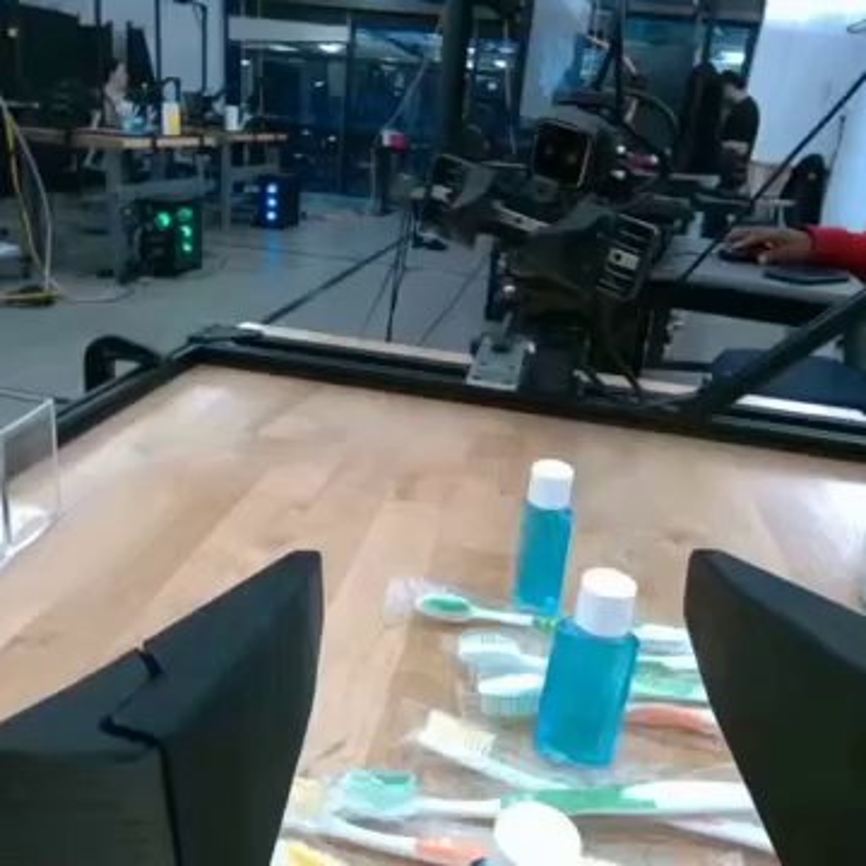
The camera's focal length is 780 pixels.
(1) Tell me the width of the translucent blue plastic bottle seen at 592,669 in the real world. Answer in cm. Roughly is fine. Return JSON.
Solution: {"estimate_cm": 3}
(2) What's the depth of the translucent blue plastic bottle seen at 592,669 in this frame in cm? Roughly is fine. Return JSON.
Solution: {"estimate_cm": 32}
